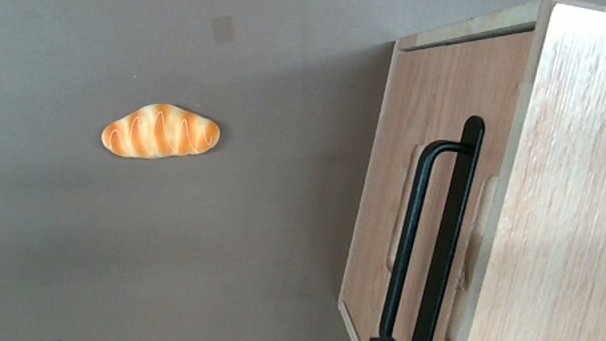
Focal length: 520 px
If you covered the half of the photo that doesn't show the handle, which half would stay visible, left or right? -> Right.
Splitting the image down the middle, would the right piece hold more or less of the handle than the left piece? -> More.
